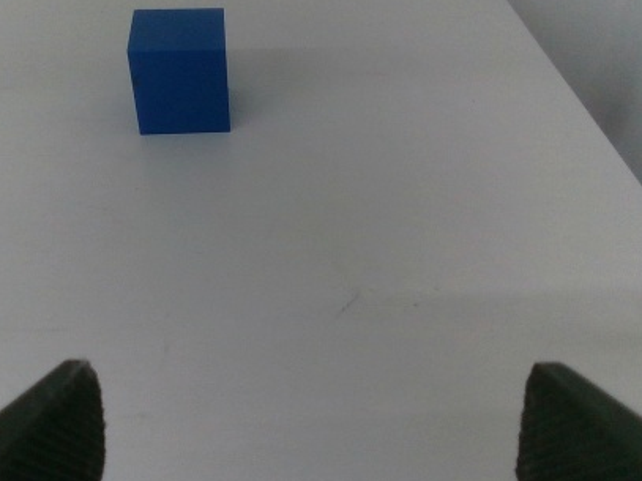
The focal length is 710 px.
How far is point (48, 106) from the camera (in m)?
0.42
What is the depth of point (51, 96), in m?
0.43
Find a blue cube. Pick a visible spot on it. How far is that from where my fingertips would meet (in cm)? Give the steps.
Where the fingertips would meet: pixel (311, 415), depth ≈ 11.9 cm
Blue cube: pixel (177, 37), depth ≈ 37.8 cm
Forward = object depth - fingertip depth = 37.8 - 11.9 = 25.9 cm
Right of the fingertips ≈ -5.5 cm
Down from the fingertips ≈ -13.0 cm
Distance = √(forward² + right² + down²) = √(25.9² + (-5.5)² + (-13.0)²) = 29.5 cm
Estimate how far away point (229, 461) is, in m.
0.24
